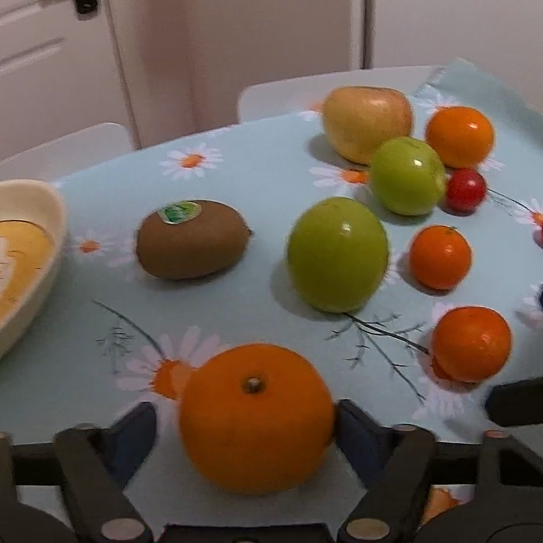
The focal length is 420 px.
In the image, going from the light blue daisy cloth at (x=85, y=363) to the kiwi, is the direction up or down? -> up
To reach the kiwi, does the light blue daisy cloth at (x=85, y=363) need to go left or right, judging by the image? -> right
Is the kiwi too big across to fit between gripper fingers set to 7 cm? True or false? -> false
